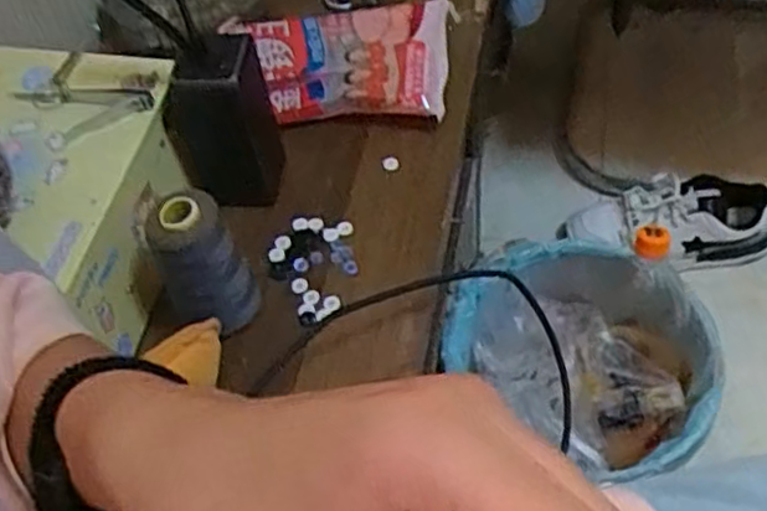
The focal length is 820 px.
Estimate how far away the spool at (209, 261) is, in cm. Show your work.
Endpoints: (163, 197), (235, 331)
True span: about 9.6 cm
Span in pixels = sqrt((235 - 163)^2 + (331 - 197)^2) = 152 px
Depth = focal length * true span / span in pixels = 820 * 9.6 / 152 = 51.8 cm
